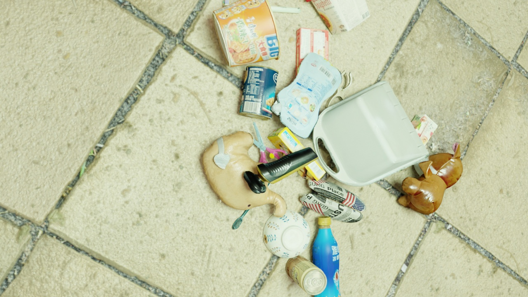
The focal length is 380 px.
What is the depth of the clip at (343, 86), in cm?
93.4
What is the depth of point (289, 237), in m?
0.852
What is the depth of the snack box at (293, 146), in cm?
87.3
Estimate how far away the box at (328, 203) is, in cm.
92.0
